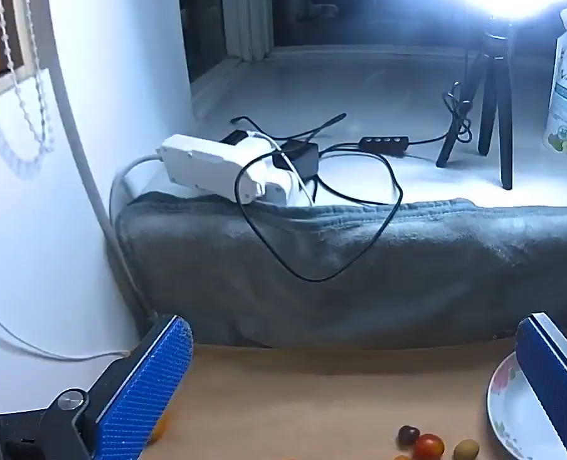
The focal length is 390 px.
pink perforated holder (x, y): Can't see any pink perforated holder
the tripod observed depth: 37.8 cm
pixel of the red tomato: [429, 448]
grey folded blanket pixel: [426, 265]
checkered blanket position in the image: Not in this picture
